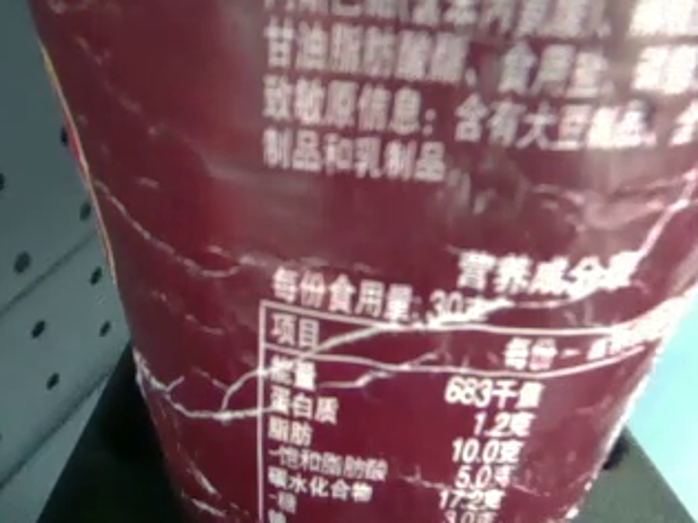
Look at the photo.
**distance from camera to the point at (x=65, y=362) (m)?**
Roughly 0.211 m

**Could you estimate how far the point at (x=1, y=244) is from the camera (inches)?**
Roughly 6.7 in

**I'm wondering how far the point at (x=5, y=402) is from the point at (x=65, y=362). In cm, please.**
Roughly 2.3 cm

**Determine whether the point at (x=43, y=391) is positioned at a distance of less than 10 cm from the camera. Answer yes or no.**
No

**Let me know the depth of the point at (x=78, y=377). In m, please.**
Roughly 0.221 m

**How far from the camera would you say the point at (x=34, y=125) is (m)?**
Roughly 0.168 m

